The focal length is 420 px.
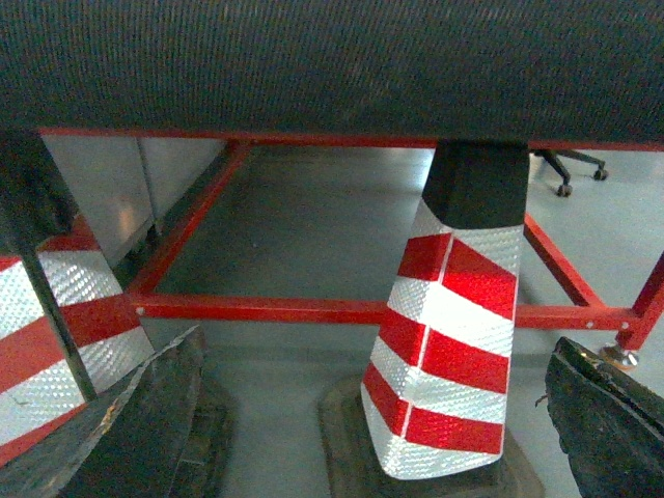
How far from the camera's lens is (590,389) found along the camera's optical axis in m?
0.09

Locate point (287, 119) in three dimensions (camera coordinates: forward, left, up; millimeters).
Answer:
(133, 17, 44)

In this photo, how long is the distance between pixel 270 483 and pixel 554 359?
0.76 meters

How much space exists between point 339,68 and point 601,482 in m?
0.12

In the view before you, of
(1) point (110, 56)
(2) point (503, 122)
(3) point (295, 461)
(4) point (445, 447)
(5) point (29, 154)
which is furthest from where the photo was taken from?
(3) point (295, 461)

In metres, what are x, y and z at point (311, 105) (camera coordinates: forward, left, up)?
(0.128, 0.009, 0.047)

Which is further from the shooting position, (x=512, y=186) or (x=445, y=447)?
(x=445, y=447)

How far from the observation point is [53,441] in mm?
65

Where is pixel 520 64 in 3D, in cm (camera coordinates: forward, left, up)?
(12.1, -5.2, 5.6)

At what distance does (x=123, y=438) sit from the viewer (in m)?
0.07

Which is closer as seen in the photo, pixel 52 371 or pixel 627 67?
pixel 627 67

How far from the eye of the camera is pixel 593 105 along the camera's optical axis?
0.13 metres

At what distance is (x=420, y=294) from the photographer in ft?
1.82

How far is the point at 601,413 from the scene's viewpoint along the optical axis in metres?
0.08

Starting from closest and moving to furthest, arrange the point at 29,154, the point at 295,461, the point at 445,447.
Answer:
the point at 29,154, the point at 445,447, the point at 295,461

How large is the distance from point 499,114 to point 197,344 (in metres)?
0.11

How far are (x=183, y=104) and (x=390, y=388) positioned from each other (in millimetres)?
586

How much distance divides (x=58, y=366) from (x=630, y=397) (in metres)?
0.58

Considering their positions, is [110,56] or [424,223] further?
[424,223]

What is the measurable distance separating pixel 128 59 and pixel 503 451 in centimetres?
85.1

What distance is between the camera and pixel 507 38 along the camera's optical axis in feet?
0.38

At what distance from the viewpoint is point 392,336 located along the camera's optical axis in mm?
648

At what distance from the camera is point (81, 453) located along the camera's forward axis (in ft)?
0.20
